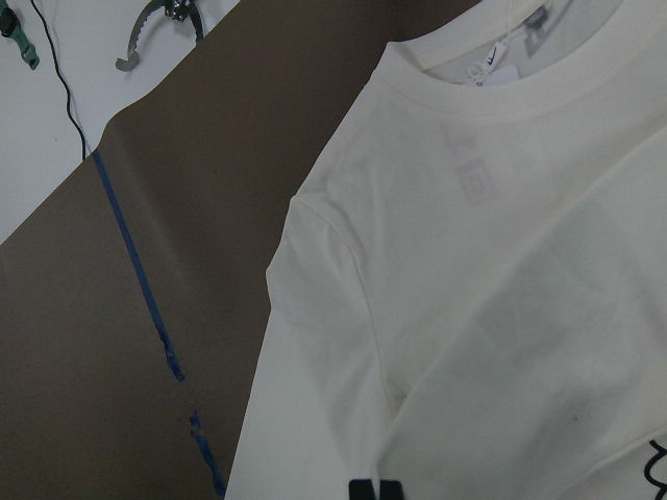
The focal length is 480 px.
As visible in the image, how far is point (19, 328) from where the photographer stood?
20.91 inches

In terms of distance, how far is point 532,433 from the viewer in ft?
0.717

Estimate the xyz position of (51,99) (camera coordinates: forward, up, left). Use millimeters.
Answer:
(709, 220, 418)

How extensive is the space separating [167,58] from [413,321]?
18.58 inches

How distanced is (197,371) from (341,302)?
149 millimetres

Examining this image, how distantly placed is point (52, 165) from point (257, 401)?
1.734 ft

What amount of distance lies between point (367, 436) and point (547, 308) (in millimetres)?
163

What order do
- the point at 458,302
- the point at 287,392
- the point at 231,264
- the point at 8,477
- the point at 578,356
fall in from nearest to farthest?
the point at 578,356 < the point at 458,302 < the point at 287,392 < the point at 231,264 < the point at 8,477

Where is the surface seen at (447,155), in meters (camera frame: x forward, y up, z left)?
(0.321, 0.062, -0.075)

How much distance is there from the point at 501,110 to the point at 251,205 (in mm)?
202

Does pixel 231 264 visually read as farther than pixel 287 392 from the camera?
Yes

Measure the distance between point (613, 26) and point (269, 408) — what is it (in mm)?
344

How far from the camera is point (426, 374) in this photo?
0.688 feet

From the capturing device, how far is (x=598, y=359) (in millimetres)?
241

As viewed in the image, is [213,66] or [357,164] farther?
[213,66]

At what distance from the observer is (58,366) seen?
494 mm

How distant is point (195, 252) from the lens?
1.373 ft

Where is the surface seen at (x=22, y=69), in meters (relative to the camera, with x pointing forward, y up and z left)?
(0.752, 0.281, 0.490)

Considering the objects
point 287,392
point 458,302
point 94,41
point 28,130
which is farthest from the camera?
point 28,130

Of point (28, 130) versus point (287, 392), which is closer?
point (287, 392)

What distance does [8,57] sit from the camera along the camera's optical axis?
0.772m

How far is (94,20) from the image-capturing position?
67.3cm

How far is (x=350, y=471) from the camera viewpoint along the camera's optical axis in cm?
33.6
